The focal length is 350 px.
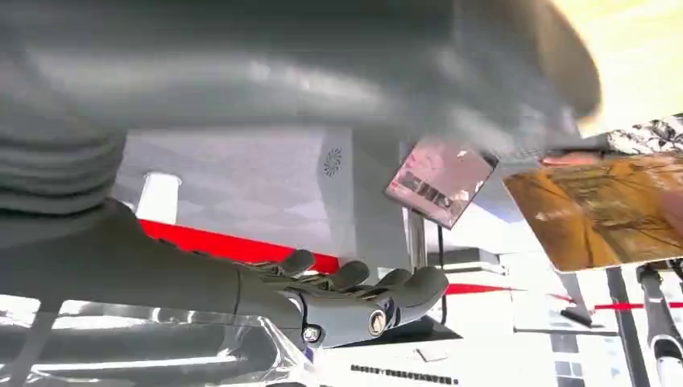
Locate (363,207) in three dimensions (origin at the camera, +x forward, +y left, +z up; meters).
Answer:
(0.977, -0.060, -0.033)

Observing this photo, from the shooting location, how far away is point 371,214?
3.227 ft

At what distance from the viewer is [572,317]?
2.736 meters

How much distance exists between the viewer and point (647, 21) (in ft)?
0.892

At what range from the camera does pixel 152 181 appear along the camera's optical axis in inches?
94.57

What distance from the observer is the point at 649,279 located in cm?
140.8

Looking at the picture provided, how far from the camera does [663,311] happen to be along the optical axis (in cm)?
134.8

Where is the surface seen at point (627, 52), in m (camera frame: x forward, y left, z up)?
(0.303, -0.250, 0.126)

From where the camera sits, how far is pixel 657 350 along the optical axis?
4.310ft

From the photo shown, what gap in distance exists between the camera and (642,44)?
0.965ft

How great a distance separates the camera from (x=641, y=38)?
28.7 centimetres
